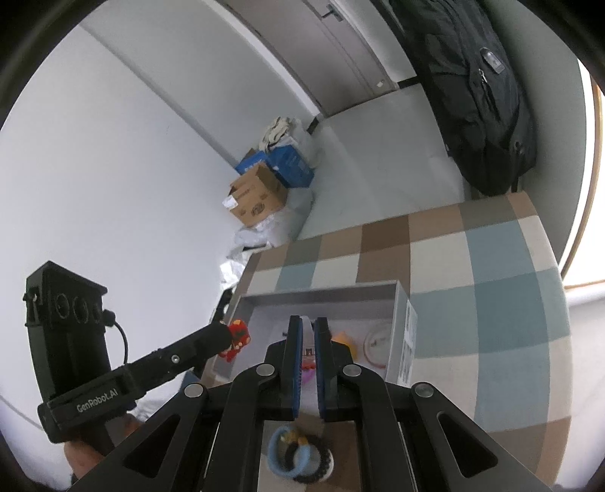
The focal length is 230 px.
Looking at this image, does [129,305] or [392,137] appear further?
[392,137]

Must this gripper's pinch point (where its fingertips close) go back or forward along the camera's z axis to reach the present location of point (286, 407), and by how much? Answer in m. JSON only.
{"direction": "back", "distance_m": 0.065}

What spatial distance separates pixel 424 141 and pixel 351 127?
810 millimetres

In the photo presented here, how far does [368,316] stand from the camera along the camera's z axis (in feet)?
0.677

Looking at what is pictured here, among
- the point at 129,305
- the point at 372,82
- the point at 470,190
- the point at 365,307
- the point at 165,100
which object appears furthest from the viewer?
the point at 372,82

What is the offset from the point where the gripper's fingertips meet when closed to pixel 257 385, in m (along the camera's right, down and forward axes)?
(-0.018, 0.004, -0.060)

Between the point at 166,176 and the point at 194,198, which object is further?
the point at 194,198

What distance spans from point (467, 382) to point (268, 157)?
1285 millimetres

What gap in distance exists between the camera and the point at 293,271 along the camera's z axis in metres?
0.328

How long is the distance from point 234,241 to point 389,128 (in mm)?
1212

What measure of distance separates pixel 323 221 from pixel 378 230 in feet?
2.766

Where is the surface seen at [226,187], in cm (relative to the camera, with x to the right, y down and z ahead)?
(-46.9, -43.1, 121.9)

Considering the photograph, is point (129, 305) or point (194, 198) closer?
point (129, 305)

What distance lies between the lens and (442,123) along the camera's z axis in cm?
33.1

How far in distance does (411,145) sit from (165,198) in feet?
4.211

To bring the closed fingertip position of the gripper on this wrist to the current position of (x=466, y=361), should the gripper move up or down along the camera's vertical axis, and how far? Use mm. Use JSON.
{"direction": "down", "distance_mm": 39}

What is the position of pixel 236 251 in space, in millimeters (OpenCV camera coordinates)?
(-387, -62, 1209)

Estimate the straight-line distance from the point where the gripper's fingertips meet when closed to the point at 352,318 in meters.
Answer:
0.101

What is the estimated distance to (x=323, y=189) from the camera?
1.282 metres

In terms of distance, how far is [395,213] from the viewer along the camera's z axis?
860 mm

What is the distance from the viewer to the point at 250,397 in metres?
0.063

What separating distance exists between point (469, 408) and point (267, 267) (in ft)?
1.092

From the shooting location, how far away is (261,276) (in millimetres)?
369

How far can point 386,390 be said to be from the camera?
2.54 inches

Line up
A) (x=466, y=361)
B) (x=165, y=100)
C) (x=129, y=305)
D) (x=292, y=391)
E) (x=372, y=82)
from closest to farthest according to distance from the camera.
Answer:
1. (x=292, y=391)
2. (x=466, y=361)
3. (x=129, y=305)
4. (x=165, y=100)
5. (x=372, y=82)

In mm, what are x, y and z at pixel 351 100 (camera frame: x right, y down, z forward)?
(435, -1649, 1915)

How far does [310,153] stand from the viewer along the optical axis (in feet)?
4.753
